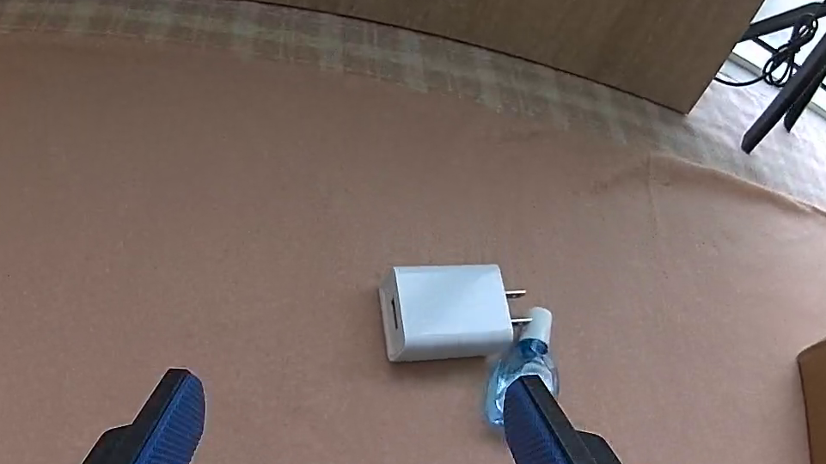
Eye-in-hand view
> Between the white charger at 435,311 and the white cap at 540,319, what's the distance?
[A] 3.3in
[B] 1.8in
[B]
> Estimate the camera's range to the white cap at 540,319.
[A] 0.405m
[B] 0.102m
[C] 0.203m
[C]
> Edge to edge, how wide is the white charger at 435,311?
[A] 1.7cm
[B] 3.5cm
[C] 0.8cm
[B]
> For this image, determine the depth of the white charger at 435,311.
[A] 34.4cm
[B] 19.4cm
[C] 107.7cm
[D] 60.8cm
[B]
